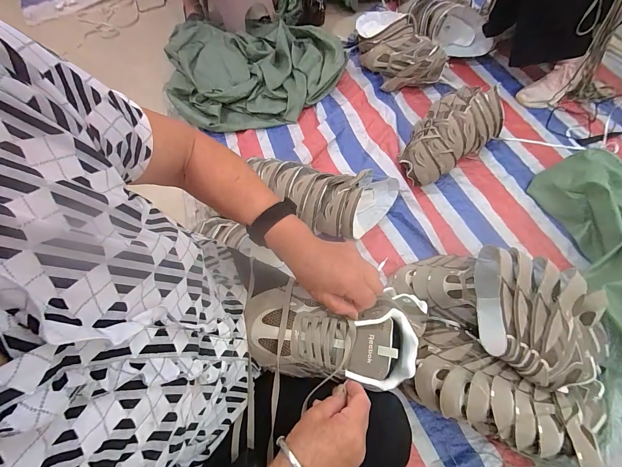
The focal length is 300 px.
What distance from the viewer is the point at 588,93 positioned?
111.4 cm

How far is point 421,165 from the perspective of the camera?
0.876m

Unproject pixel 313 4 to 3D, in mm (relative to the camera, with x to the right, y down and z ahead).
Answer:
(12, -961, 1249)

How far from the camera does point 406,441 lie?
38.2 centimetres

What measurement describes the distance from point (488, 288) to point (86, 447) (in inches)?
29.90

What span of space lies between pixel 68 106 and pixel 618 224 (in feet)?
3.769

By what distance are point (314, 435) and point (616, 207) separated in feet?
3.227

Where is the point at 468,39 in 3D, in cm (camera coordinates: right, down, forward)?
(62.0, -76.0, 116.6)

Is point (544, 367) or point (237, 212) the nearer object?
point (237, 212)

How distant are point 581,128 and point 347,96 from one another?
83.6 centimetres

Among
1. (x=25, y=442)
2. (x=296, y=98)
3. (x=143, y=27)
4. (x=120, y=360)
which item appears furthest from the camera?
(x=143, y=27)

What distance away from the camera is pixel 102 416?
0.654 feet

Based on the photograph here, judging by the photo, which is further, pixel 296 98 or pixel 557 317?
pixel 296 98

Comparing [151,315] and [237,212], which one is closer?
[151,315]

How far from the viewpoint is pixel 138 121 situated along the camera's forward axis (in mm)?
280

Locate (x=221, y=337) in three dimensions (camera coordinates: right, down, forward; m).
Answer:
(-0.097, 0.112, 0.322)

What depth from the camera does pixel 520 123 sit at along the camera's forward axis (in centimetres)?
108.5

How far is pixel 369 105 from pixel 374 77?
145 mm

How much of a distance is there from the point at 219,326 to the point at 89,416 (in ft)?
0.455

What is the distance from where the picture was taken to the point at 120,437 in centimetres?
20.8

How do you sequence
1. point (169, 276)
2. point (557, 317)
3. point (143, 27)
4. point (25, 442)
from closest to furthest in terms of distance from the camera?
point (25, 442) → point (169, 276) → point (557, 317) → point (143, 27)

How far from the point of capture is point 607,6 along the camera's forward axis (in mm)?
846

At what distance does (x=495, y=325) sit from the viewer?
695 mm
